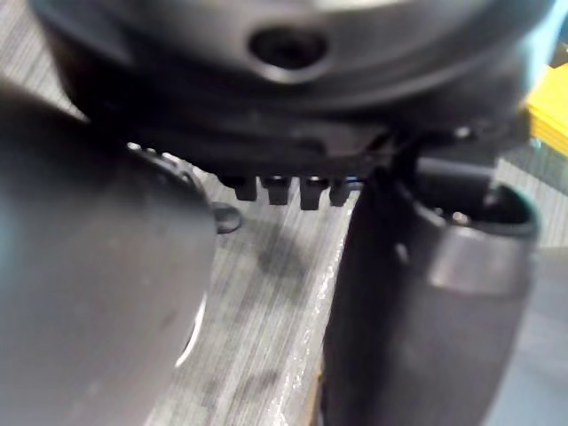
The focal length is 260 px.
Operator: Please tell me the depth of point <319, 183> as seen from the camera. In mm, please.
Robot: About 128 mm.
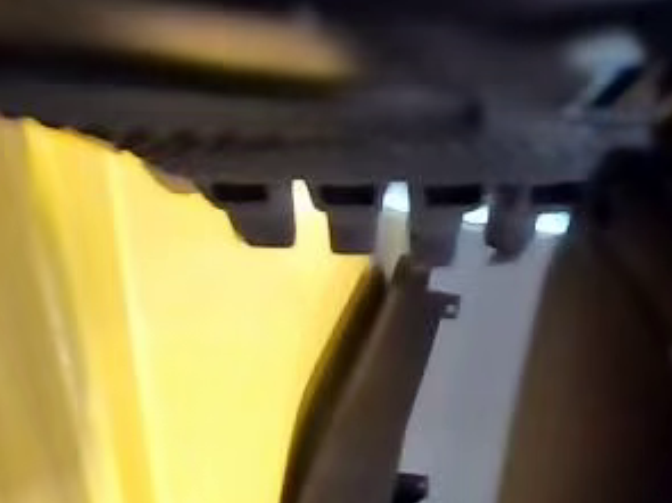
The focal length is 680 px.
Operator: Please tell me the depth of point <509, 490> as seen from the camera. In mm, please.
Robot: About 69 mm.
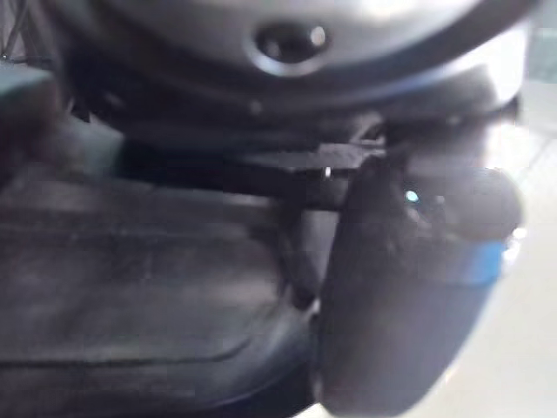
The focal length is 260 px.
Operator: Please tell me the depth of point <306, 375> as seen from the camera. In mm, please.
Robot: About 100 mm.
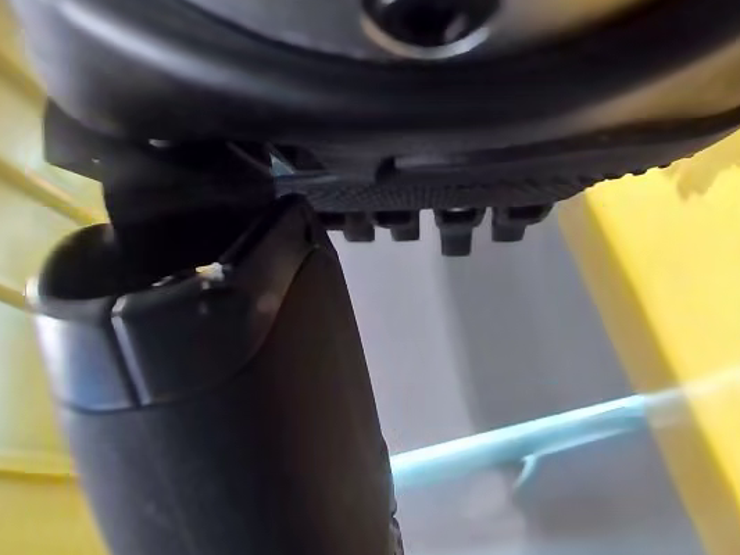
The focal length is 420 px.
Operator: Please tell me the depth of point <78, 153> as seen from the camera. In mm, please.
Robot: About 68 mm.
